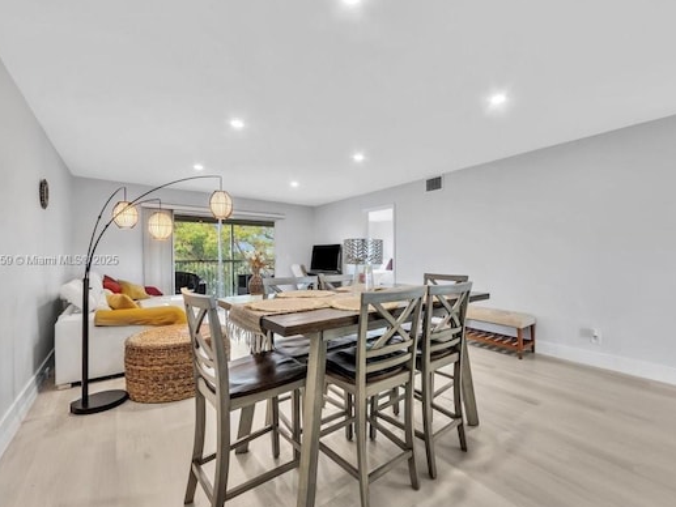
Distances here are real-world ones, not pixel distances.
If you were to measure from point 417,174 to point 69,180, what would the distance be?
4.98 m

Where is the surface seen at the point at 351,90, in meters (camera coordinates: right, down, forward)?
(0.12, -1.20, 2.42)

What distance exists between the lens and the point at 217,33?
6.16ft

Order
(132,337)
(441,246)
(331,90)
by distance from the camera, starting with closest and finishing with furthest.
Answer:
(331,90) → (132,337) → (441,246)

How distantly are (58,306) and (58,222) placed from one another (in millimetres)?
963

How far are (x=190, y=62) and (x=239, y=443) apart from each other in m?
2.22

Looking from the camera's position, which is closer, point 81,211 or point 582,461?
point 582,461

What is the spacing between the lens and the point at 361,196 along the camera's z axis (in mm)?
6318

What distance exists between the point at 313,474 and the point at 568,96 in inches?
119

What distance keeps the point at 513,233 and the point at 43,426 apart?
4626mm

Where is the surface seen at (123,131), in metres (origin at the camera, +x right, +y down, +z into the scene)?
(-2.04, -1.18, 3.40)

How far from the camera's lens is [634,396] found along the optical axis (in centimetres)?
240

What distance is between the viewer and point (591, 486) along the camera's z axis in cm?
150

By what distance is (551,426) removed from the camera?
205 cm

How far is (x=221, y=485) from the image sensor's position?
130 centimetres

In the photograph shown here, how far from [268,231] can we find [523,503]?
6.59m

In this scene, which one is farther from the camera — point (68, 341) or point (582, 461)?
point (68, 341)

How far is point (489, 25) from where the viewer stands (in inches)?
65.8

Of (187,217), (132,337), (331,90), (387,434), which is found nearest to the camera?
(387,434)

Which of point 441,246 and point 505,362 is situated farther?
point 441,246

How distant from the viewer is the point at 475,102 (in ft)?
8.24

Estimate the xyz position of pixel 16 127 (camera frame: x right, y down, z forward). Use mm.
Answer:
(-2258, -893, 2580)

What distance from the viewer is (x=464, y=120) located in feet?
9.40
